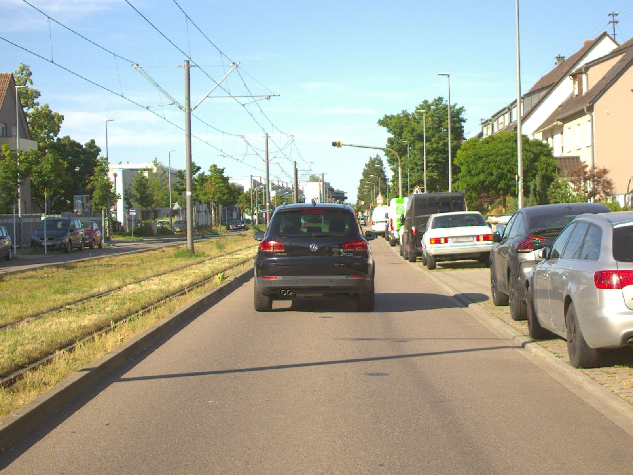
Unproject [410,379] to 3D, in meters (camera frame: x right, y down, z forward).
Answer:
(0.86, 1.29, 12.46)

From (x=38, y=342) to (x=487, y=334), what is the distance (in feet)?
17.9

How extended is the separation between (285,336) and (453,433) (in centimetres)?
725

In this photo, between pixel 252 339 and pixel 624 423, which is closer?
pixel 624 423

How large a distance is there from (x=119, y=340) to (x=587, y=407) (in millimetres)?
6893

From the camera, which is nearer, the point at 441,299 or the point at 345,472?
the point at 345,472

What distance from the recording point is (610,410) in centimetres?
1054

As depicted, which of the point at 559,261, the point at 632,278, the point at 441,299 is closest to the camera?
the point at 632,278

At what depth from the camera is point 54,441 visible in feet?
30.0

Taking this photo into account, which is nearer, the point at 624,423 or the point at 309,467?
the point at 309,467

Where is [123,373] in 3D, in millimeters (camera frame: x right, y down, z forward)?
(-1824, 1277, 12849)

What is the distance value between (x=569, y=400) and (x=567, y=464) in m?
2.81

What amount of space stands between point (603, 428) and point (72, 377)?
5019mm

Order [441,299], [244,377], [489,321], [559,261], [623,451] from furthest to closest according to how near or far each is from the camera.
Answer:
[441,299], [489,321], [559,261], [244,377], [623,451]

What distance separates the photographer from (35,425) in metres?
9.28

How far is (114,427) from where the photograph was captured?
9698mm

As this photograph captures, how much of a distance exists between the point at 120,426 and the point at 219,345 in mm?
5863

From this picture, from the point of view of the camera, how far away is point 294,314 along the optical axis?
20.1 metres

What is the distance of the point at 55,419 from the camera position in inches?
388

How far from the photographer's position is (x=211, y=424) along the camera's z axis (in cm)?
985

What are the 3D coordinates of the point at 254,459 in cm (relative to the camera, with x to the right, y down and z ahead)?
(-39, 137, 845)

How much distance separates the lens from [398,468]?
26.9 feet

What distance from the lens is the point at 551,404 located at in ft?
35.4
